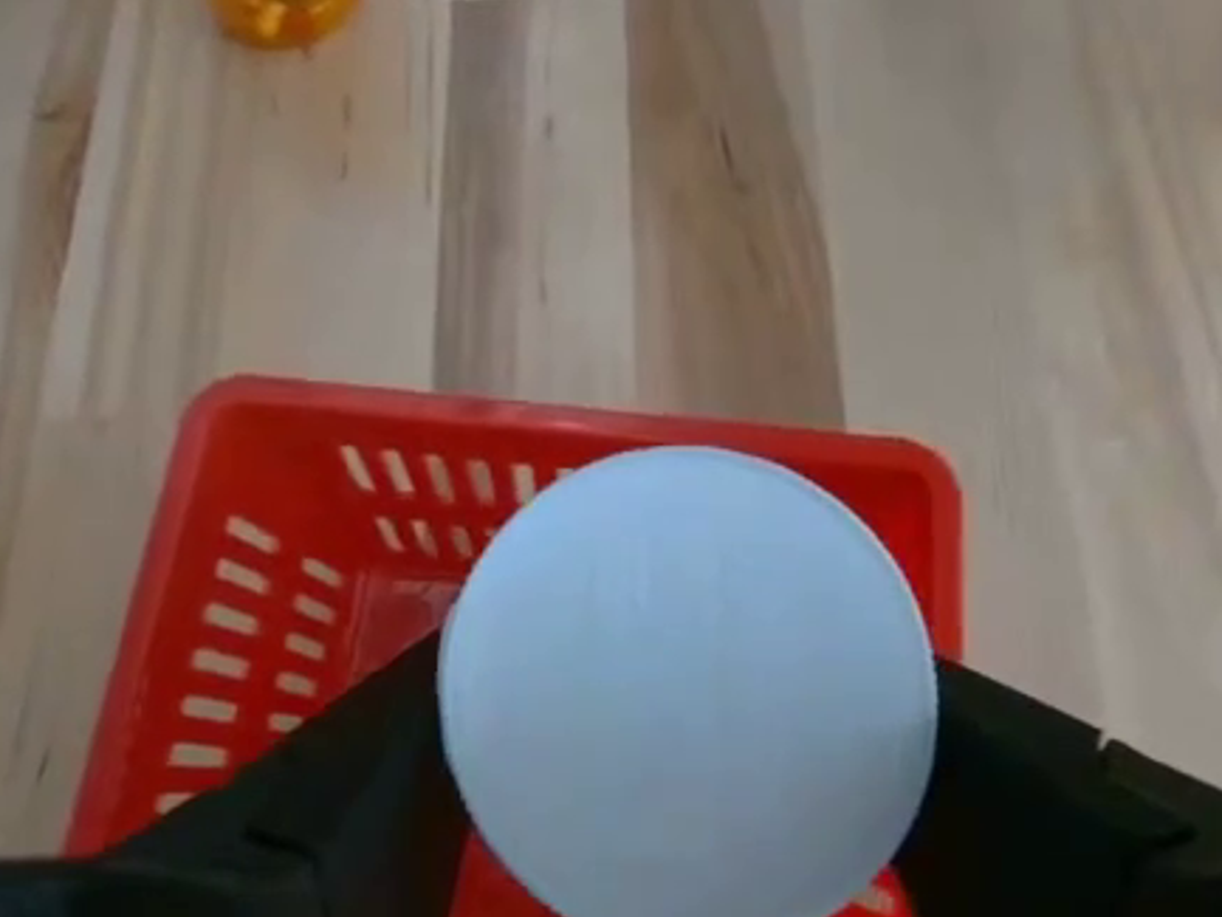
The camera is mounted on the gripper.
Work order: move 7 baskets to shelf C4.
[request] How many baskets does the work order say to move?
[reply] 7 baskets
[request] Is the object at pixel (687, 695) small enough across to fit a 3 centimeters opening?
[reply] No
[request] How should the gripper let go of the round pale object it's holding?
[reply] Lower it gently until it is supported, then open the fingers slowly so it doesn't drop.
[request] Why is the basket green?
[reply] The basket isn't green; it is red.
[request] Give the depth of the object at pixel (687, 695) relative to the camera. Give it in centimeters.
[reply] 8.1 centimeters
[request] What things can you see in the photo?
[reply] A basket, a round pale object, gripper fingers, an amber object and a wooden surface
